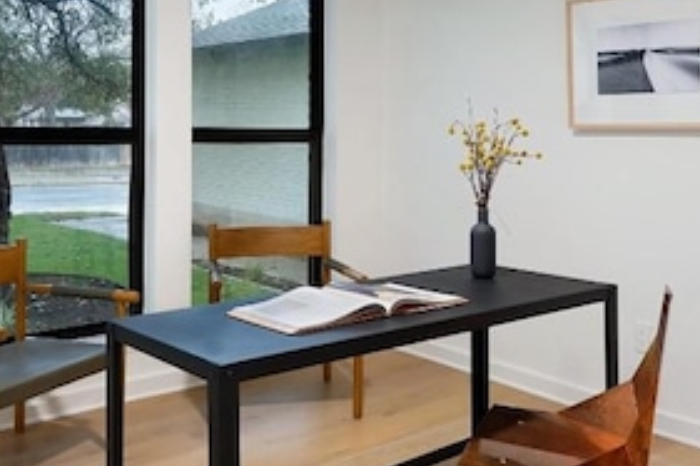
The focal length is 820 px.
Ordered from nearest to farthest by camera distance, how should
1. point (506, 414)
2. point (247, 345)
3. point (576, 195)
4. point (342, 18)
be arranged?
point (247, 345)
point (506, 414)
point (576, 195)
point (342, 18)

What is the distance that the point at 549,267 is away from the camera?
12.7 feet

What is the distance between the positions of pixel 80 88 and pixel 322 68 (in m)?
1.39

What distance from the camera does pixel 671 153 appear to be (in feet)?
11.0

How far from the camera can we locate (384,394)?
3.92 meters

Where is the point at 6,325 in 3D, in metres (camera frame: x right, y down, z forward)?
(-1.44, 0.37, 3.47)

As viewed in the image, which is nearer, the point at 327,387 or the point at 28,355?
the point at 28,355

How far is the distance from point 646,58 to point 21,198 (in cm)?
270

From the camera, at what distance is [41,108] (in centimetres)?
351

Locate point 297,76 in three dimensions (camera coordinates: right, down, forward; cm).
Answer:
(-29, -87, 443)

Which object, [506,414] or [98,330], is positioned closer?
[506,414]

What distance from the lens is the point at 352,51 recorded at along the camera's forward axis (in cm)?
444

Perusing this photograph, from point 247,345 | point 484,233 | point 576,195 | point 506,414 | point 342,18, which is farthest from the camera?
point 342,18

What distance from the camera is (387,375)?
13.9 ft

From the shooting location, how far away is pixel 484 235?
271cm

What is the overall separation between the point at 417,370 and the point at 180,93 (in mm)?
1841

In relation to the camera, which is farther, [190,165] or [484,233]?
[190,165]

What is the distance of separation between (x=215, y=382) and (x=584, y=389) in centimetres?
250

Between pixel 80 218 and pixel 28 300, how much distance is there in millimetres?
414

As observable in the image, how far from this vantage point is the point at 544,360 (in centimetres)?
397

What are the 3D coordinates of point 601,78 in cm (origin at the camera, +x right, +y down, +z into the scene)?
(108, -67, 350)

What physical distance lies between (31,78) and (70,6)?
0.38m

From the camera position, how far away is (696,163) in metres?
3.28
